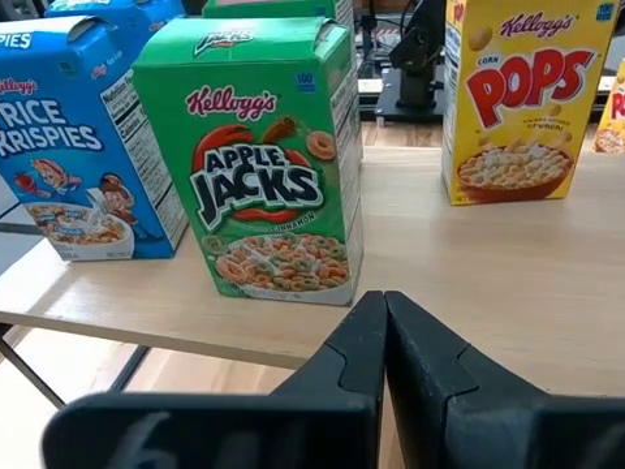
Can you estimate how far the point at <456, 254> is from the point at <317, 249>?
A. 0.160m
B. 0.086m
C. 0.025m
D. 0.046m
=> B
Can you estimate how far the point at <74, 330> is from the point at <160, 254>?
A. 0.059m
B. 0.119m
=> A
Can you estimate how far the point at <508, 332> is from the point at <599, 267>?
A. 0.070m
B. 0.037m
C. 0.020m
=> A
